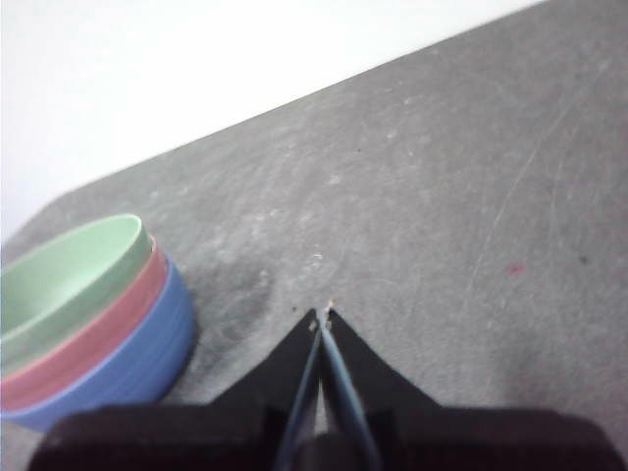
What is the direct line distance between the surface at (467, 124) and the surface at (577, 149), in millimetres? 125 mm
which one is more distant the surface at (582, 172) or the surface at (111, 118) the surface at (111, 118)
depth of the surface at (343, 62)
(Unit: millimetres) 743 mm
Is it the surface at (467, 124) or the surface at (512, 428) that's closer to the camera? the surface at (512, 428)
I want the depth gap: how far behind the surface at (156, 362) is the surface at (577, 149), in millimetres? 45 mm
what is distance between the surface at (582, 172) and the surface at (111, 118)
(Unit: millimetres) 839 mm
